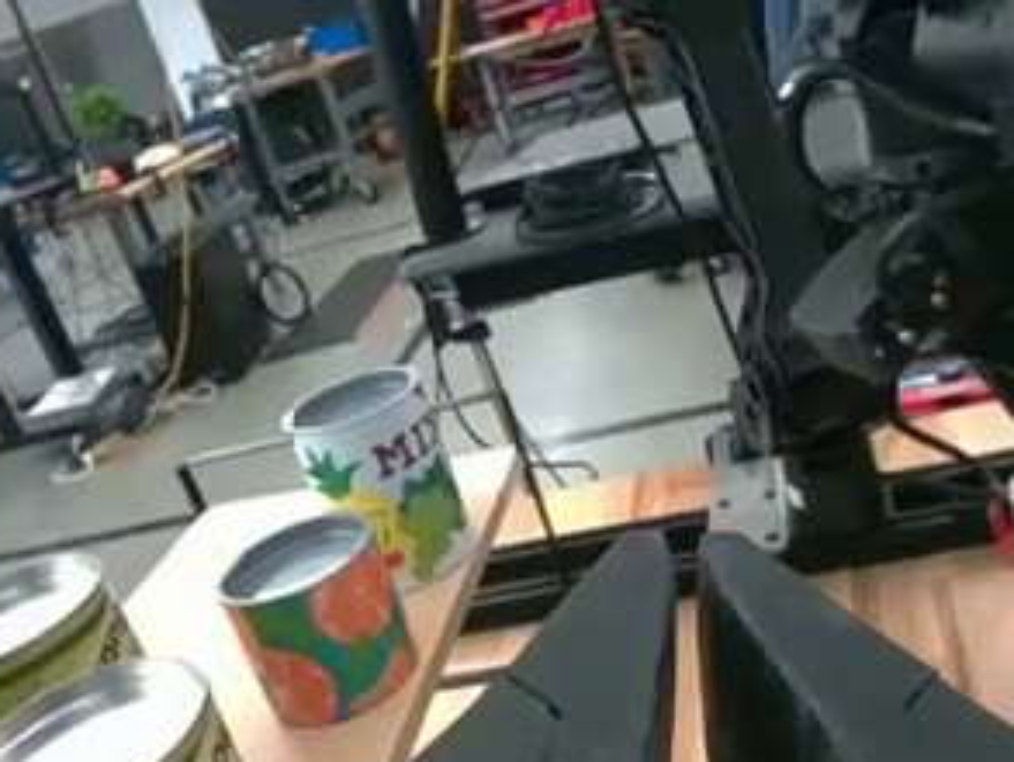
Q1. Scanning this image right to left, as in Arabic, would you reach the silver-topped tomato-labelled can at (29, 632) before or after the centre?
A1. after

Q2. Rotate the picture so its right edge becomes the top. Is the tomato can at (306, 587) now above or below the silver-topped tomato-labelled can at (29, 632)?
A2. above

